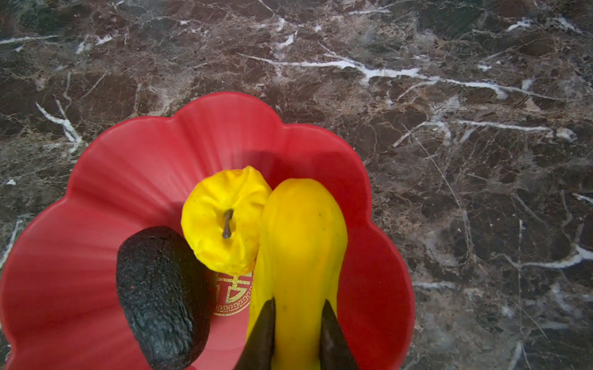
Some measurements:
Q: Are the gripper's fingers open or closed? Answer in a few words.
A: Open, with fingers apart
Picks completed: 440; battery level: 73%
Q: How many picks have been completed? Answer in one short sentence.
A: 440 picks have been completed.
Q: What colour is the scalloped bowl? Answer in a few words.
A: Bright red
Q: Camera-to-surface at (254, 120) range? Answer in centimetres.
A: Close to 16.3cm.
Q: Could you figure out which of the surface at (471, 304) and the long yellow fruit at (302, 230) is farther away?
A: It's the surface at (471, 304).
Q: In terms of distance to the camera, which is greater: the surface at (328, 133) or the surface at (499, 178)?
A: Farther: the surface at (499, 178)
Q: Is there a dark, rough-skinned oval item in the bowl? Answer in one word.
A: Yes
